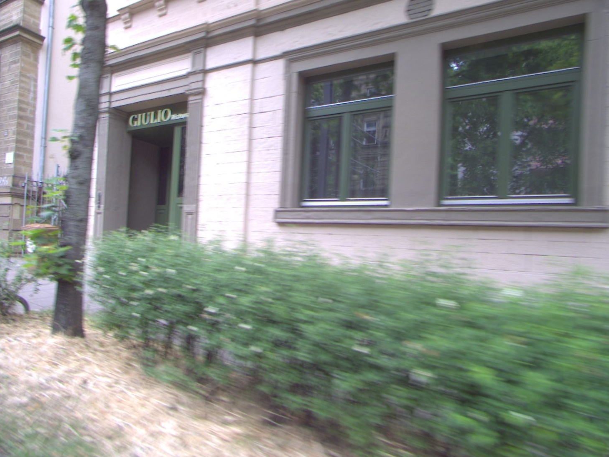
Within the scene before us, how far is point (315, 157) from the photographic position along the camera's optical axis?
6.38 m

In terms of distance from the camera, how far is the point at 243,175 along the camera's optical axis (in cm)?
616

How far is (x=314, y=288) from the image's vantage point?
2097 mm

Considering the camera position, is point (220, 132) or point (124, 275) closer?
point (124, 275)

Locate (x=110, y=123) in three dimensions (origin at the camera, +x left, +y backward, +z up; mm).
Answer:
(3702, -7782, 1937)

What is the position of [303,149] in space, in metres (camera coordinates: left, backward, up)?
(0.02, -5.96, 1.09)

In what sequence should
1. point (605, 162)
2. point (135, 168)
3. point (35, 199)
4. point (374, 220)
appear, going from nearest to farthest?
point (605, 162), point (374, 220), point (135, 168), point (35, 199)

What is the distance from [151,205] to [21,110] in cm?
407

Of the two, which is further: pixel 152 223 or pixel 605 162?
pixel 152 223

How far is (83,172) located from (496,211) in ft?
13.6

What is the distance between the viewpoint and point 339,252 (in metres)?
5.42

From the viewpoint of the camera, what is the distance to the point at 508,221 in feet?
14.6

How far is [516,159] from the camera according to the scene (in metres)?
4.95

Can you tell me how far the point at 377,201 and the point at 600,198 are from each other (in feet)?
7.47

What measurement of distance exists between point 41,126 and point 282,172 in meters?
7.66

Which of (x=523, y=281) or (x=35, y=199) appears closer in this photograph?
(x=523, y=281)

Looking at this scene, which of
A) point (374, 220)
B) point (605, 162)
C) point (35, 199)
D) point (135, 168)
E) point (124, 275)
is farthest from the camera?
point (35, 199)

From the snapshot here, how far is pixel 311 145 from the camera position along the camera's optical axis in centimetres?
627

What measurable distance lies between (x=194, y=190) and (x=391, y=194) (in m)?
3.19

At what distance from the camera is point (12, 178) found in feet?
31.0

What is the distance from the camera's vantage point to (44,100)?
10028 mm

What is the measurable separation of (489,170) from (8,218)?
398 inches

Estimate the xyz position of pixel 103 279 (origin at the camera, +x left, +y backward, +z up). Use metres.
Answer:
(1.41, -2.83, -0.34)
